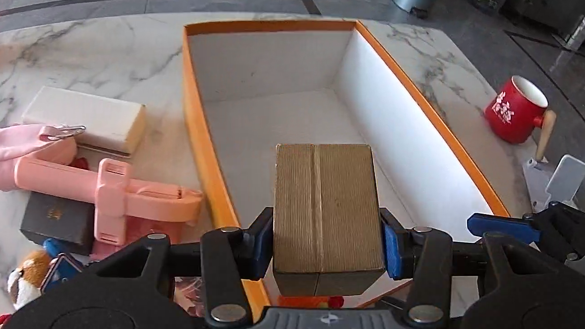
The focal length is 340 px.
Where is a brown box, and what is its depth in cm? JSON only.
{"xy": [326, 225], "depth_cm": 12.1}
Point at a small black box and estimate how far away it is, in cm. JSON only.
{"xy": [51, 217], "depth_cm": 20.9}
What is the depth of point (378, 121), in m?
0.39
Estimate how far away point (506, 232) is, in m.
0.20
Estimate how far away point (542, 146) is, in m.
0.46
